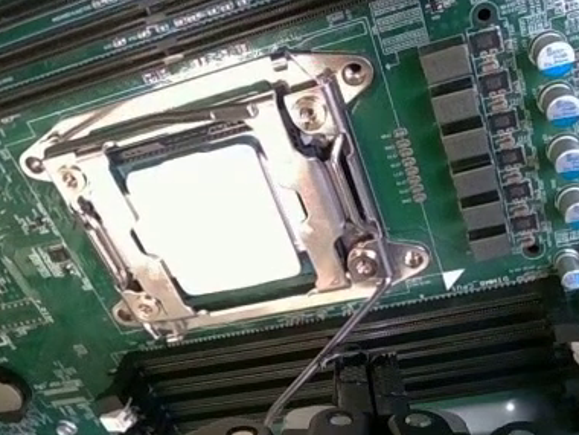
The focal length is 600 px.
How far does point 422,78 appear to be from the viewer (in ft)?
0.461

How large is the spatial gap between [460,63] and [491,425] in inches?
4.86

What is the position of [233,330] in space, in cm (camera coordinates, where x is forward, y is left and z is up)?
(19.3, 1.7, -3.6)

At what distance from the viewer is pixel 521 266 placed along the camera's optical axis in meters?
0.164

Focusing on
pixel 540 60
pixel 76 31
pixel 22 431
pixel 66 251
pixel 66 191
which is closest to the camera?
pixel 540 60

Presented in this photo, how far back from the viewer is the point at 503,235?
153 mm

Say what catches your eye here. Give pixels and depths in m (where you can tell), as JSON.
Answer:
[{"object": "cpu", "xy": [212, 217], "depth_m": 0.163}, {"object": "thin wire lever", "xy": [323, 353]}]

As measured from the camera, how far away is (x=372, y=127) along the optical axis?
0.149m

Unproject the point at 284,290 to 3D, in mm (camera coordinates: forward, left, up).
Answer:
(178, 1, -21)

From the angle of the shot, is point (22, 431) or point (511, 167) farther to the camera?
point (22, 431)

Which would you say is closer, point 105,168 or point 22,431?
point 105,168

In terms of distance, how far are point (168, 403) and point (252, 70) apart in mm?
124

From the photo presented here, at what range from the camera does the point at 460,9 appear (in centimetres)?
13.1

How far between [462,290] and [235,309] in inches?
2.64

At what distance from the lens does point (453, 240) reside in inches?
6.43

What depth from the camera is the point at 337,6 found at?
13.0 cm

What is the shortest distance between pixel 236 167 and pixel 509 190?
0.231ft

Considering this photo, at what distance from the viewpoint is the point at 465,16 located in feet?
0.431
